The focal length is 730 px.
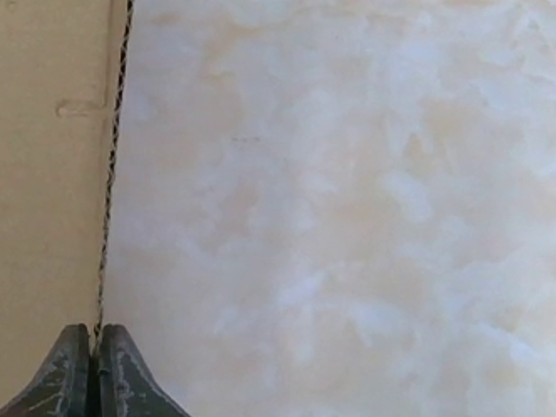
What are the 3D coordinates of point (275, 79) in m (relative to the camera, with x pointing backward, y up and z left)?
(-0.348, 0.060, 0.003)

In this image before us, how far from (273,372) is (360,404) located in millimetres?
35

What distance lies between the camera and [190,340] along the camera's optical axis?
0.961 feet

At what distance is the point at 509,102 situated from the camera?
13.78 inches

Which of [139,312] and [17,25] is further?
[139,312]

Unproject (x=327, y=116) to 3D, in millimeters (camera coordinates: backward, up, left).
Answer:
(-341, 41, -20)

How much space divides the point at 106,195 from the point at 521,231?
0.206 meters

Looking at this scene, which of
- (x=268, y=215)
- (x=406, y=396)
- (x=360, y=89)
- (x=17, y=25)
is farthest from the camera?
(x=360, y=89)

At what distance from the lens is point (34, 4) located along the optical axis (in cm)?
16.2

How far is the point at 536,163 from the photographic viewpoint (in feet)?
1.108

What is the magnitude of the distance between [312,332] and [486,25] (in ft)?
0.559

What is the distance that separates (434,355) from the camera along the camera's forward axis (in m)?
0.299

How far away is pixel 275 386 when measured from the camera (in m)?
0.288

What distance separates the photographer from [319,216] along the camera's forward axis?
320mm

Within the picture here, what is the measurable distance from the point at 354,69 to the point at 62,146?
20.8cm

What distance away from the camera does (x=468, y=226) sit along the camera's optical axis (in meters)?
0.323

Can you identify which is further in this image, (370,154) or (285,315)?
(370,154)

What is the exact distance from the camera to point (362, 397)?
0.951 ft

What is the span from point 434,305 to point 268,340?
2.66 inches

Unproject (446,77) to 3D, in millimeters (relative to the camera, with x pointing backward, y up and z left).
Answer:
(-354, 58, -73)

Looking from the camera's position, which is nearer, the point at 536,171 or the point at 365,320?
the point at 365,320

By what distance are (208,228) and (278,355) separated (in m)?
0.062

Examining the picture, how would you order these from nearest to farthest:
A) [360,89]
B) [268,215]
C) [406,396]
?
1. [406,396]
2. [268,215]
3. [360,89]
